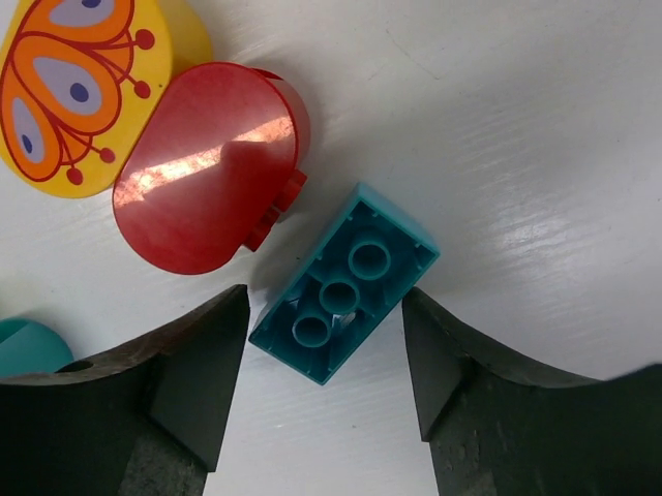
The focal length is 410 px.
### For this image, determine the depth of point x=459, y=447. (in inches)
3 inches

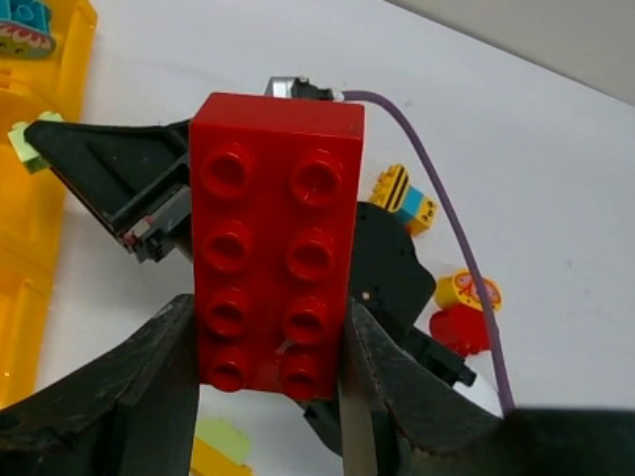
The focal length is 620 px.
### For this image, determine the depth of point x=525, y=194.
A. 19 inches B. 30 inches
B.

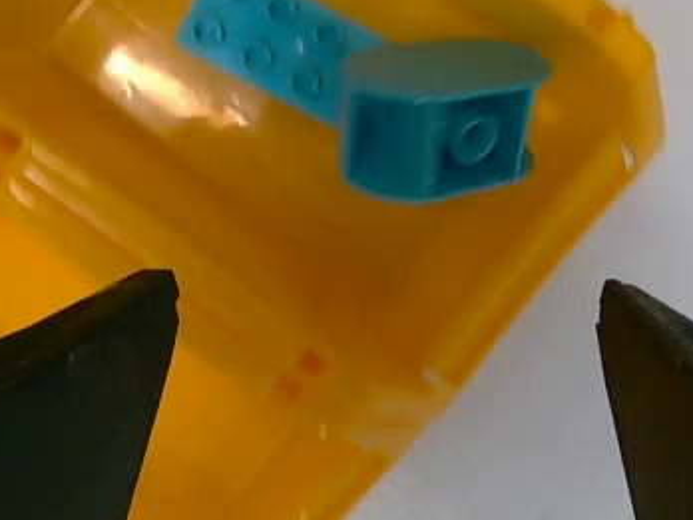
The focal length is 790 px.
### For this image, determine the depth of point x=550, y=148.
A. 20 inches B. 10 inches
B.

